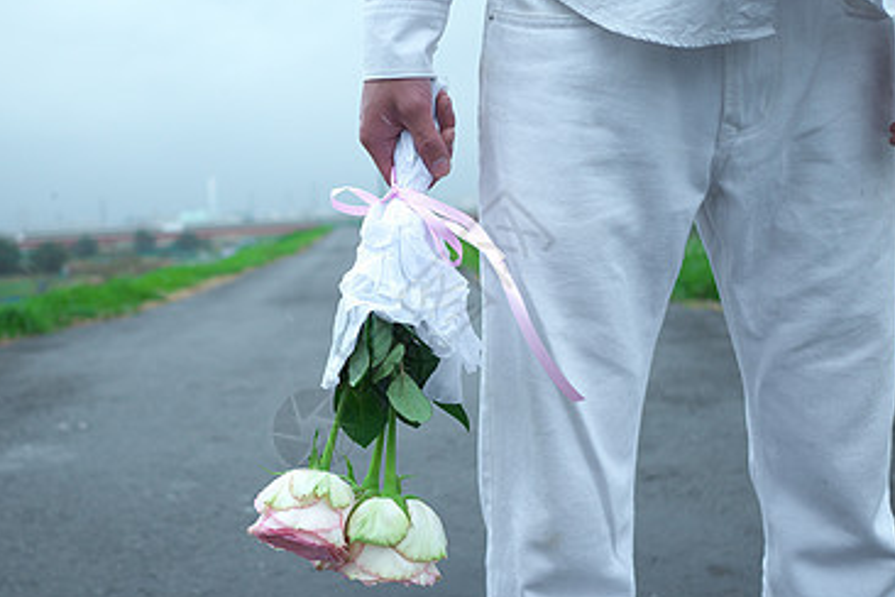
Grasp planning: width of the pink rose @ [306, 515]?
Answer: 0.08 m.
